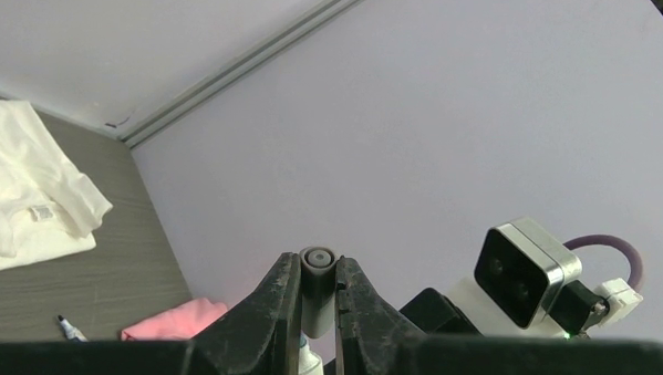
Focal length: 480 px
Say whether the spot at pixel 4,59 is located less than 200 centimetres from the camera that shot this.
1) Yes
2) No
1
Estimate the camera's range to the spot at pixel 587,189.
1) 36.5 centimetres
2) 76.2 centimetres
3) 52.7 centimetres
2
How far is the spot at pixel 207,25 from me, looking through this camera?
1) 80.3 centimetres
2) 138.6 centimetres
1
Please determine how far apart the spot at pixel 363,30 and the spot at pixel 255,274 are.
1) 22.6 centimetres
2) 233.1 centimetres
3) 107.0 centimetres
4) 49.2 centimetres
4
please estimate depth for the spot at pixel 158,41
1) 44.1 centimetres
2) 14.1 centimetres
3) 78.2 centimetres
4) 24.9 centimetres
3
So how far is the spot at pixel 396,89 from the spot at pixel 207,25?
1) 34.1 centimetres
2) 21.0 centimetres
1
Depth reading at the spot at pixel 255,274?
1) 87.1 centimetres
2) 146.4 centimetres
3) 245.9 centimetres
1
